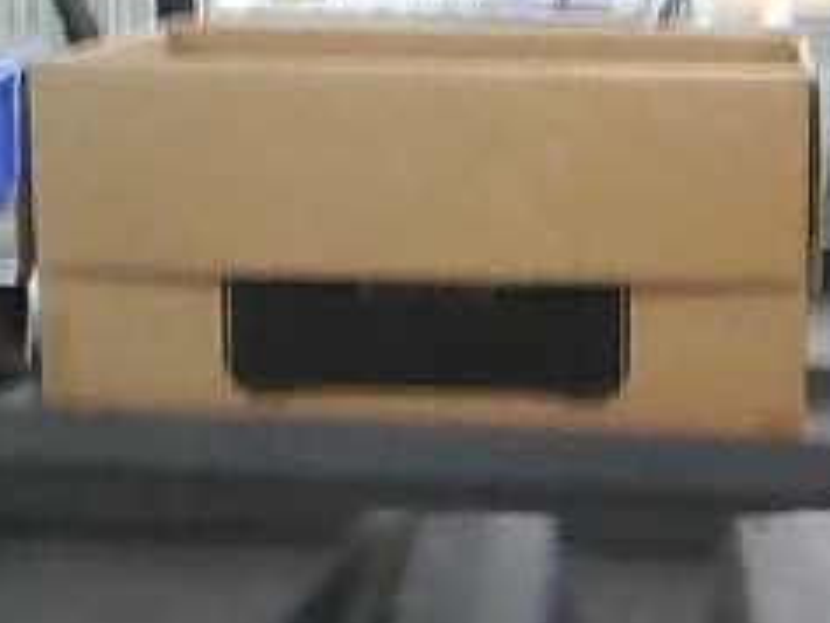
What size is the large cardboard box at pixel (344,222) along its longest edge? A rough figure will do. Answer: 0.45 m.
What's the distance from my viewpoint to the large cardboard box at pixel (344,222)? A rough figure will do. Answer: 1.02 m.
